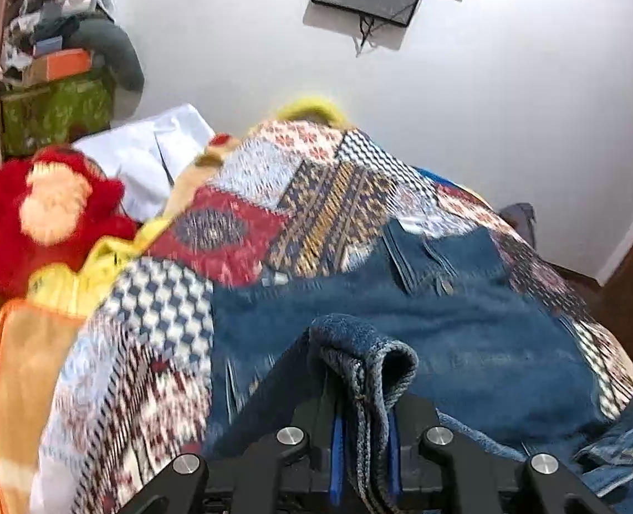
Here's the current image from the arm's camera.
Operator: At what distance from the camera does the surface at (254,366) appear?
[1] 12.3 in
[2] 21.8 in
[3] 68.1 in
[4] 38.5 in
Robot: 1
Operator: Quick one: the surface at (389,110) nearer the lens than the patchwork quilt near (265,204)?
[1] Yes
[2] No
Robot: 2
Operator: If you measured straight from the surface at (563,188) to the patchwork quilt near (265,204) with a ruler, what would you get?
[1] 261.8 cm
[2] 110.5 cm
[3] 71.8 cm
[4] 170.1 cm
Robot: 4
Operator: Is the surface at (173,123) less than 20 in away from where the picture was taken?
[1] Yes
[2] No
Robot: 2
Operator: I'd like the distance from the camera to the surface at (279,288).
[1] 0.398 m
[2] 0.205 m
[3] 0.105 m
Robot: 1
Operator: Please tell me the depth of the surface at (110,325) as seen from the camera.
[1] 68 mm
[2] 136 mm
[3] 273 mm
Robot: 3
